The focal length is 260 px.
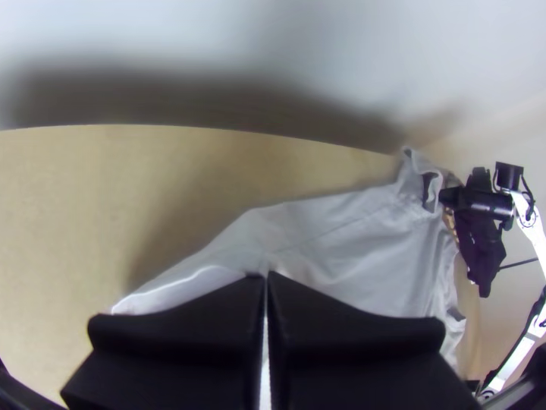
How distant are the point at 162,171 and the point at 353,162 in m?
0.27

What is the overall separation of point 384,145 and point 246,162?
2.765ft

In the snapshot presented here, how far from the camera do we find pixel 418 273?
0.41 metres

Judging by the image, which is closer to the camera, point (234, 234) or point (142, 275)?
point (142, 275)

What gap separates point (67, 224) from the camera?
0.498 ft

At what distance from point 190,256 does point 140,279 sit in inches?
1.81

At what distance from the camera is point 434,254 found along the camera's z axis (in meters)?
0.46

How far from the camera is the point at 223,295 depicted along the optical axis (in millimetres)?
70

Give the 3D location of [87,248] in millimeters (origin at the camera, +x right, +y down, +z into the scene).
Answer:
(-137, 32, 157)

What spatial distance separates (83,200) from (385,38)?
506 millimetres

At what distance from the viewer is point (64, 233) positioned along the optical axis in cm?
14.9

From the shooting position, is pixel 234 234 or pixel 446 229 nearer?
pixel 234 234

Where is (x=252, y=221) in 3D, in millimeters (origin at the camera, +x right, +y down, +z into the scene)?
(-19, 15, 244)

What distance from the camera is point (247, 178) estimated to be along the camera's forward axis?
256mm

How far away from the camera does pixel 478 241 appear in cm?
53.5

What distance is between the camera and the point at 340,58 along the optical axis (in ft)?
1.39

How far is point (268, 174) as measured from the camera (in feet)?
0.90

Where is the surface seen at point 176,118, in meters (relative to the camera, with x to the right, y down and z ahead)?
(-0.201, -0.183, 0.500)

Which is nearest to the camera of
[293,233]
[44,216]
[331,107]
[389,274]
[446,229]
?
[44,216]

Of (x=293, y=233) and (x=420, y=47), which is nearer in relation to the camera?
(x=293, y=233)

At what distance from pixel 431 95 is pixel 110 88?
30.43 inches

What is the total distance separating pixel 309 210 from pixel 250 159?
0.280 feet

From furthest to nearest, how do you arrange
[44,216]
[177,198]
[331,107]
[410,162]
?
1. [331,107]
2. [410,162]
3. [177,198]
4. [44,216]
